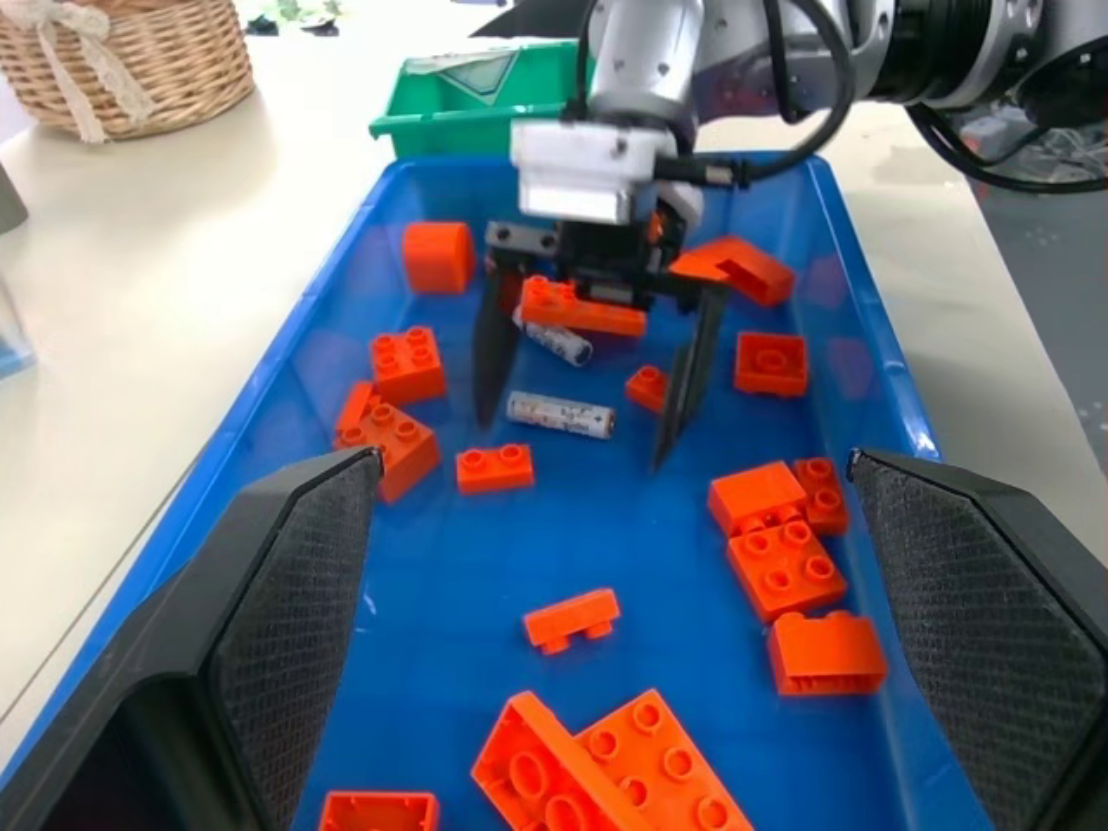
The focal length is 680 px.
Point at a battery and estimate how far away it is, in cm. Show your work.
Position in the image: (563, 414)
Endpoints: (506, 405), (613, 424)
Span in the image = √((613 - 506)² + (424 - 405)²) = 109 px
Physical span ≈ 4.6 cm
Distance = focal length · physical span / span in the image = 680 · 4.6 / 109 = 28.7 cm
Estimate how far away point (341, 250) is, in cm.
30.4
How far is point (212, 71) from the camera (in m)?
0.576
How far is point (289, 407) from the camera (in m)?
0.255
